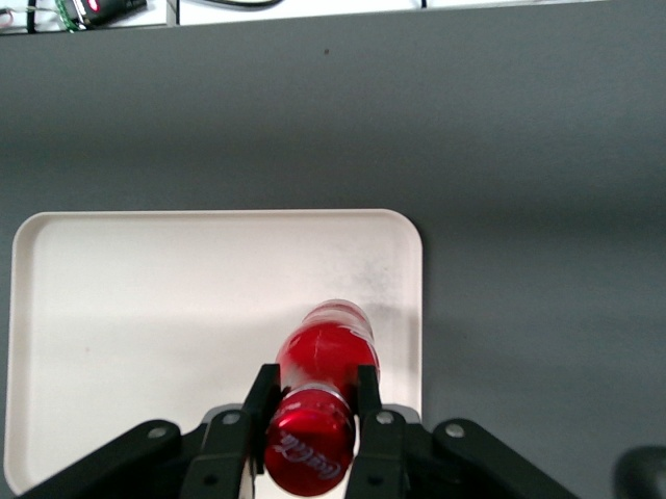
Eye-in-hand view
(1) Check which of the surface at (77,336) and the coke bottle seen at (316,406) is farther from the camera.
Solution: surface at (77,336)
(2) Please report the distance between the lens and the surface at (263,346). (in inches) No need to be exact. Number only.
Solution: 14
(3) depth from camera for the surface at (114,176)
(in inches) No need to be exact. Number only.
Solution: 15
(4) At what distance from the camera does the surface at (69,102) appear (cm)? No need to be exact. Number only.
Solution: 39
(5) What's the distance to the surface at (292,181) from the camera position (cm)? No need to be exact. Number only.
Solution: 36
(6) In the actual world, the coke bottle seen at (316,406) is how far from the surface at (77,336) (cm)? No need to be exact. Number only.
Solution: 35
